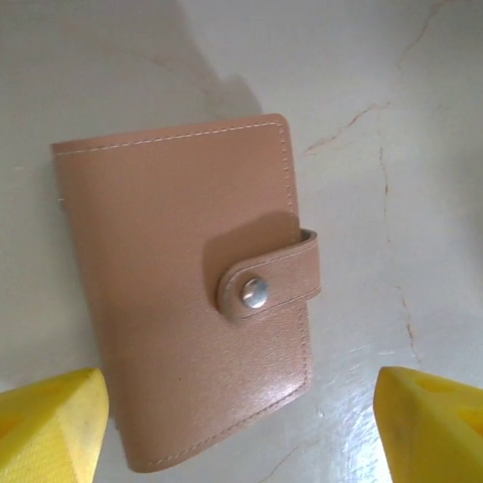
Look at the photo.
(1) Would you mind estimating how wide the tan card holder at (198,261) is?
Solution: About 7.6 cm across.
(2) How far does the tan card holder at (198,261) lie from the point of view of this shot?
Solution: It's 11.8 cm away.
